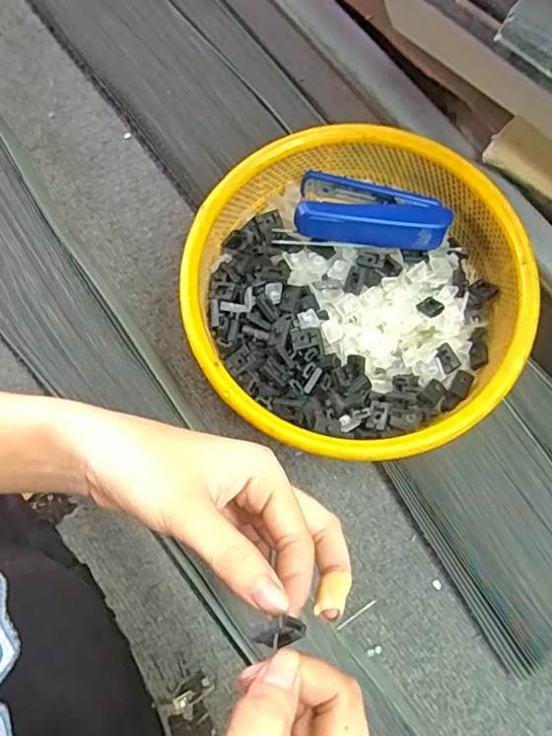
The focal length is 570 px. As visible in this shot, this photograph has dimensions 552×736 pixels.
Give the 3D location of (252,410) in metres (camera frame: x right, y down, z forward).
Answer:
(-0.014, 0.027, 0.356)

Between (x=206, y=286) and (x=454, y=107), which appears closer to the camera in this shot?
(x=206, y=286)

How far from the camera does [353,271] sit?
42.0cm

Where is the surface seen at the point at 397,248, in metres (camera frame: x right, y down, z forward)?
(0.090, -0.089, 0.426)

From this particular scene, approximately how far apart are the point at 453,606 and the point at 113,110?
1.686 feet

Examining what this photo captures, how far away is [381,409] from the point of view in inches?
14.95

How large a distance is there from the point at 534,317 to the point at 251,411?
0.192 meters

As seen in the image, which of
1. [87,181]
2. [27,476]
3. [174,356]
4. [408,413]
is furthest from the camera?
[87,181]

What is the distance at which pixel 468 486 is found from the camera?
0.420 metres

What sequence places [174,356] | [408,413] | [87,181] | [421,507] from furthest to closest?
1. [87,181]
2. [174,356]
3. [421,507]
4. [408,413]

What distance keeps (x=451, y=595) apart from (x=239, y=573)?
0.258m

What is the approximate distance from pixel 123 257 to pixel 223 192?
0.446 feet

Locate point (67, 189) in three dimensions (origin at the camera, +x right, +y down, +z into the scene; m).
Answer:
(-0.185, -0.158, 0.510)

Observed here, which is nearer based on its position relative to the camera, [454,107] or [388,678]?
[388,678]

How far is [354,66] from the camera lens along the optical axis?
0.452m

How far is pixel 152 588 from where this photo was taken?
1.365ft

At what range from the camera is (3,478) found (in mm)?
291

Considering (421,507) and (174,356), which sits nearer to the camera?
(421,507)

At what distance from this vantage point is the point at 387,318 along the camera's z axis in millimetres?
416

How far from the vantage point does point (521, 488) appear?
420 millimetres

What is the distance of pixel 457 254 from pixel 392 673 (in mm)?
310

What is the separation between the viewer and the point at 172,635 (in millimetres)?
408

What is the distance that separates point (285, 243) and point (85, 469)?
22.5 cm
